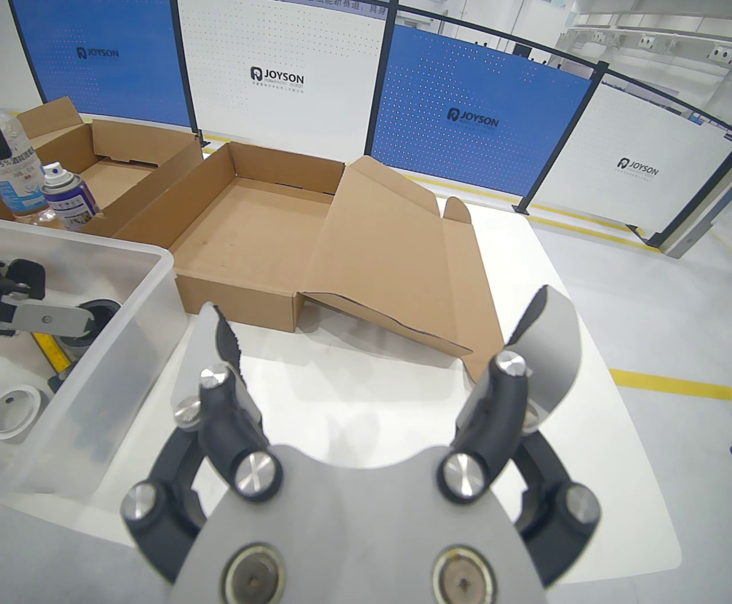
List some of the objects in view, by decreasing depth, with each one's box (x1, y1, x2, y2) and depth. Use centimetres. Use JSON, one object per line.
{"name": "white partition panel", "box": [535, 85, 732, 232], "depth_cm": 203.0}
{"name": "blue partition panel", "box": [372, 25, 590, 196], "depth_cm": 201.9}
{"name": "white partition panel", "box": [178, 0, 384, 161], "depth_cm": 198.4}
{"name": "open cardboard box", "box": [18, 97, 202, 236], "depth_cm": 48.0}
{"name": "open cardboard box", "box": [114, 142, 503, 379], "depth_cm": 41.7}

